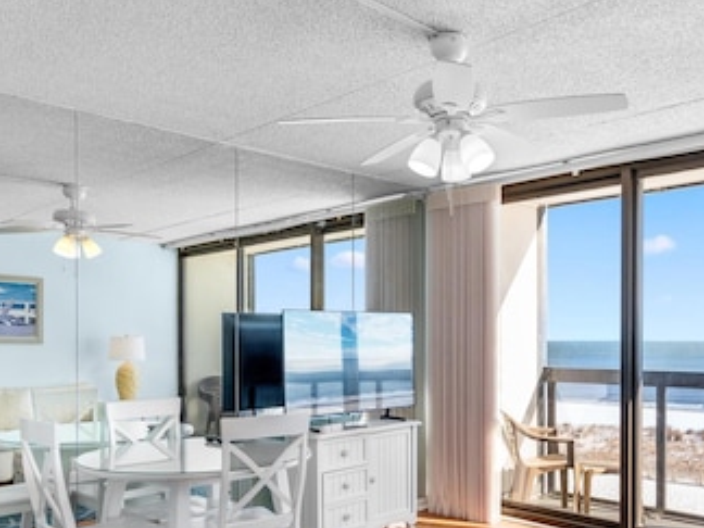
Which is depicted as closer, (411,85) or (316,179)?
(411,85)

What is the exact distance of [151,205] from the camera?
13.0 feet

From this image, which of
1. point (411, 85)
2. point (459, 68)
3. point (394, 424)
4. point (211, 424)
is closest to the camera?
point (459, 68)

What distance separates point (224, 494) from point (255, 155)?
2189 mm

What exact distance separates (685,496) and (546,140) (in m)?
2.35

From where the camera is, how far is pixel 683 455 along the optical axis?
170 inches

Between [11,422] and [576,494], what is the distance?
3.49 m

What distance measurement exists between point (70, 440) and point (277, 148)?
2065mm

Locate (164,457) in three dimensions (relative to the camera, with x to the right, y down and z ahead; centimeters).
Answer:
(-86, 90, 340)

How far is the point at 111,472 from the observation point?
119 inches

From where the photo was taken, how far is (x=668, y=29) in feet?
8.96

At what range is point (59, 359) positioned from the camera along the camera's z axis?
3.53 metres

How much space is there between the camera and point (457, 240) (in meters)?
5.22

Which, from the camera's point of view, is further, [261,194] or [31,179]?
[261,194]

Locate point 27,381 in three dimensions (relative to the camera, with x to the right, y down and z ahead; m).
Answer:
(-1.47, 0.54, 3.44)

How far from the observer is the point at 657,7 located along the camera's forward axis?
2.55 metres

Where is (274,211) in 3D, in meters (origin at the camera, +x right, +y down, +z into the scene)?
(-0.47, -0.31, 4.63)

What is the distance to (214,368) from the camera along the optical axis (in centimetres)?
404

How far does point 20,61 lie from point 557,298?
361 centimetres

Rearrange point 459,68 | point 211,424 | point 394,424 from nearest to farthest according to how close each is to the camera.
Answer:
1. point 459,68
2. point 211,424
3. point 394,424

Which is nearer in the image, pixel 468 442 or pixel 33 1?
pixel 33 1

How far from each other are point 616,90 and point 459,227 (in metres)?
1.93

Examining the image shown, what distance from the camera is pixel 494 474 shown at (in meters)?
4.86
